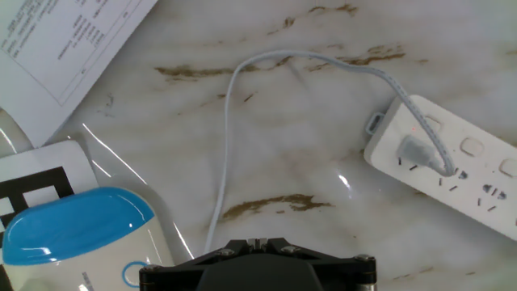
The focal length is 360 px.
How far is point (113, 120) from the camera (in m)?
0.357
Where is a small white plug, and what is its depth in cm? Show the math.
Location: (415, 150)
Edge pixels: (400, 143), (437, 162)
Apparent span = √((437 − 400)² + (162 − 143)²) = 42 px
Real span ≈ 3.7 cm
Distance = focal length × real span / apparent span = 360 × 3.7 / 42 = 31.7 cm
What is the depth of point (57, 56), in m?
0.339
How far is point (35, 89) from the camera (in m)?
0.345
